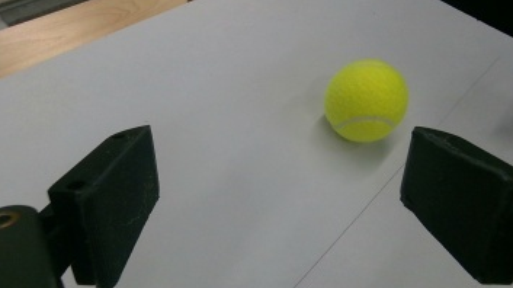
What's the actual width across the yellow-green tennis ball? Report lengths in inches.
2.4

